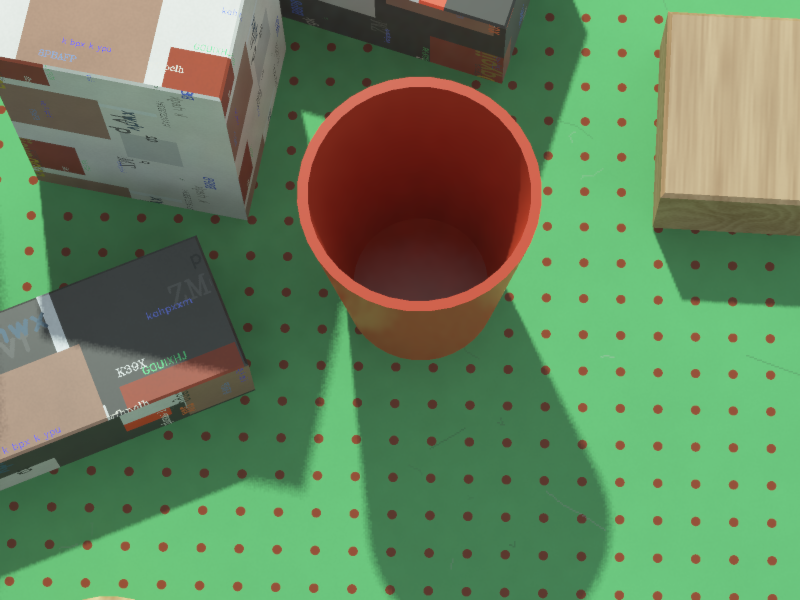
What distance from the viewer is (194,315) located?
870 millimetres

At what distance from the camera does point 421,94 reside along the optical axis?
2.695 ft

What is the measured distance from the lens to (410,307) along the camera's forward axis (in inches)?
31.50

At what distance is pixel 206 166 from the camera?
0.864 metres

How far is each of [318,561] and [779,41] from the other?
0.217 meters

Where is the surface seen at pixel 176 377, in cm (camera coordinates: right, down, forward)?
(-6.8, 2.4, 86.5)

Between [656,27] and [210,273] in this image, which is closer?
[210,273]

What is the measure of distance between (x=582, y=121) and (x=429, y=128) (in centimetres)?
9.3

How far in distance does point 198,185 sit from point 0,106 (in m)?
0.082

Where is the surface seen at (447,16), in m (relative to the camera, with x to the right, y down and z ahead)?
(0.015, -0.088, 0.880)

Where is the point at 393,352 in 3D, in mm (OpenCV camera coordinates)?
(-2, 16, 896)

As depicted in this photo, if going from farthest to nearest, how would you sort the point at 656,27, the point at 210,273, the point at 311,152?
1. the point at 656,27
2. the point at 210,273
3. the point at 311,152

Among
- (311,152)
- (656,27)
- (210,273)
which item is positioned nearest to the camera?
(311,152)

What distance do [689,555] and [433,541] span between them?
0.261 ft

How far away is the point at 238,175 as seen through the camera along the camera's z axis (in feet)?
2.850

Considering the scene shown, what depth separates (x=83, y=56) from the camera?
801 mm

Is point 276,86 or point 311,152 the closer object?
point 311,152

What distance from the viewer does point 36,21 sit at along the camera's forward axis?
804 mm

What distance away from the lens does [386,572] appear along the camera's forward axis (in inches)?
34.86

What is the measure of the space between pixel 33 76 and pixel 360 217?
0.124 metres

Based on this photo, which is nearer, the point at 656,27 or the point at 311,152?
the point at 311,152

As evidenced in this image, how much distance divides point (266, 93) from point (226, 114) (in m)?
0.085

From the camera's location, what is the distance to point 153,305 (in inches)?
34.28
